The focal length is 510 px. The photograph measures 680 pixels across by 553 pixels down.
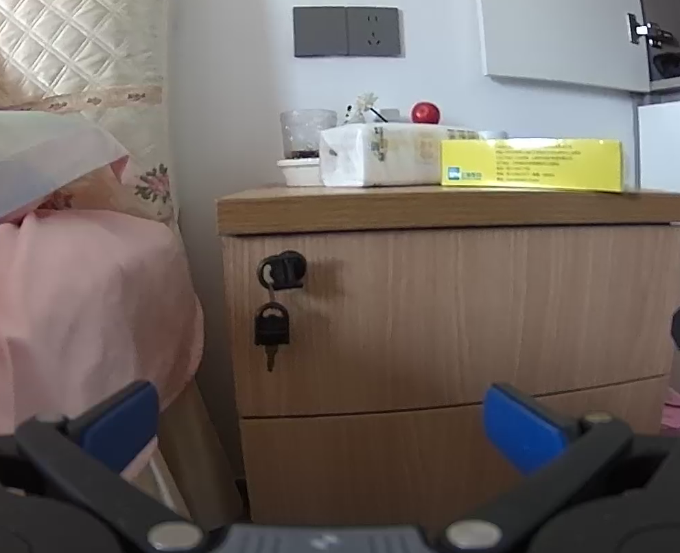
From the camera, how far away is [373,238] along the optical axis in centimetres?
35.8

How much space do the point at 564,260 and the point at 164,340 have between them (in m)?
0.36

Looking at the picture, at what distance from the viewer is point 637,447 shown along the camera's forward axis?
83mm

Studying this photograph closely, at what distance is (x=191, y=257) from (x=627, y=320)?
0.62m

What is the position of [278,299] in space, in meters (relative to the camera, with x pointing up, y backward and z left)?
(-0.017, -0.363, 0.044)

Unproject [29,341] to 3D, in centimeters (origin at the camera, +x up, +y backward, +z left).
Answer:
(-3.4, -22.6, 16.0)

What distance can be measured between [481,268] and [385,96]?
1.617 feet

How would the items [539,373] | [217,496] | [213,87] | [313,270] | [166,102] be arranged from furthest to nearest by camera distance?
1. [213,87]
2. [166,102]
3. [217,496]
4. [539,373]
5. [313,270]

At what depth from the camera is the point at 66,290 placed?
0.30 meters

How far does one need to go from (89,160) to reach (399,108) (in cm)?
50.0

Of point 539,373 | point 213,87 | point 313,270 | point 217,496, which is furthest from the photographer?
point 213,87

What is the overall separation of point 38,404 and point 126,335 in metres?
0.15

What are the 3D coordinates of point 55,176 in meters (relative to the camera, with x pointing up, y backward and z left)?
(0.090, -0.405, 0.258)

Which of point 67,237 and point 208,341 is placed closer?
point 67,237

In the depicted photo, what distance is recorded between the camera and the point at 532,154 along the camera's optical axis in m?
0.38

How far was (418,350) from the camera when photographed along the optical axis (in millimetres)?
378

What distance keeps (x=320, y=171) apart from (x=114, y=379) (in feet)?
0.94

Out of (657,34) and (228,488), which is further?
(657,34)

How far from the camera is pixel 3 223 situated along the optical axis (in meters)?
0.36

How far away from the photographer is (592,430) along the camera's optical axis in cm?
8.8

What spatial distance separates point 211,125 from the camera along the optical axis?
2.452ft

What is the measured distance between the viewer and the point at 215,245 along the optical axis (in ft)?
2.56

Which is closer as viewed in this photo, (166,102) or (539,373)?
(539,373)
